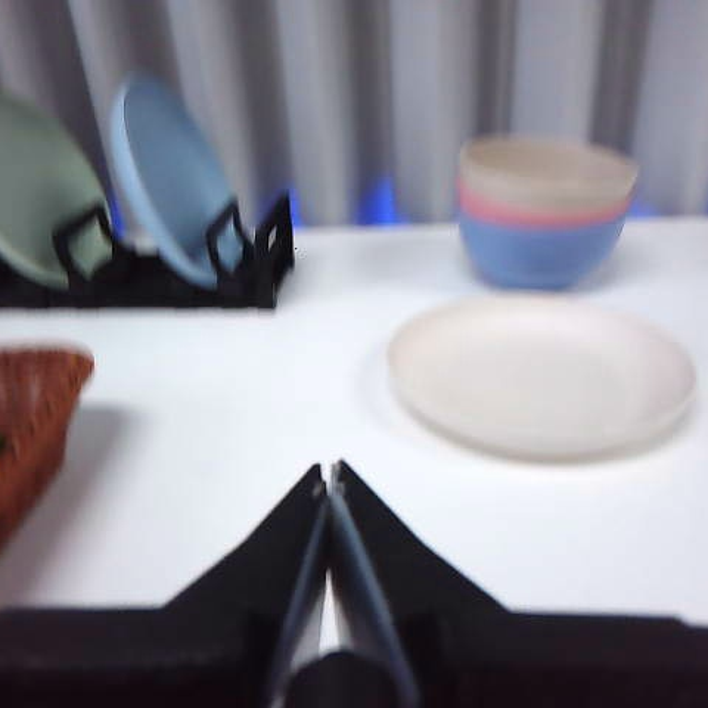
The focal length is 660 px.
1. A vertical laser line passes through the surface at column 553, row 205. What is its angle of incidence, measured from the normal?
90 deg
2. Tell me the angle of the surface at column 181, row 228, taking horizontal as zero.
66 deg
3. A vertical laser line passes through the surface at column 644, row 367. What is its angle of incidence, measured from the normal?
37 deg
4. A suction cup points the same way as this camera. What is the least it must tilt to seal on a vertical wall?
29 deg
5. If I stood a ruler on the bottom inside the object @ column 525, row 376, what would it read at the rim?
0.024 meters
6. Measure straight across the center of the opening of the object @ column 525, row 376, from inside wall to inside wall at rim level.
0.184 meters
